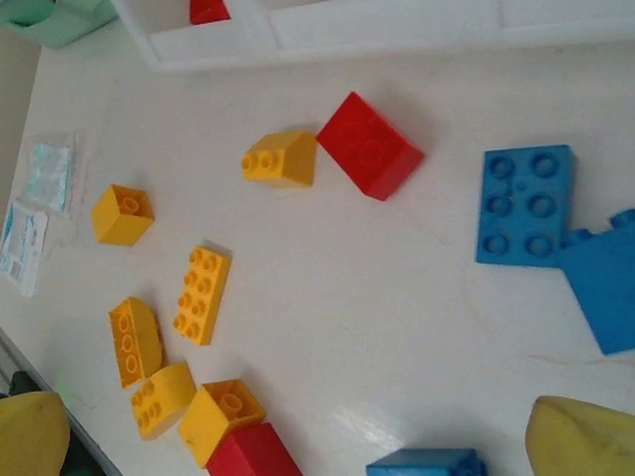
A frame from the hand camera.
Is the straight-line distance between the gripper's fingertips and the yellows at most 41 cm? Yep.
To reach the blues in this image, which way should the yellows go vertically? up
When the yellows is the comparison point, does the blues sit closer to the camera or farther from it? closer
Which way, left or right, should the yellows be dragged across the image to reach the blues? right
